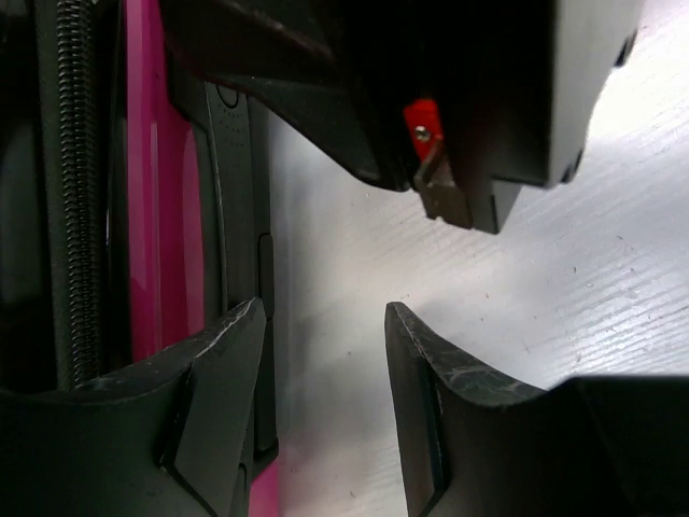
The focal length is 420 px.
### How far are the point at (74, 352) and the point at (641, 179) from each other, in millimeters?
191 mm

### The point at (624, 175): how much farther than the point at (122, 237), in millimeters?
40 mm

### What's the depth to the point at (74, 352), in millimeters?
106 mm

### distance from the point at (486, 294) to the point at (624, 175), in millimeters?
67 mm

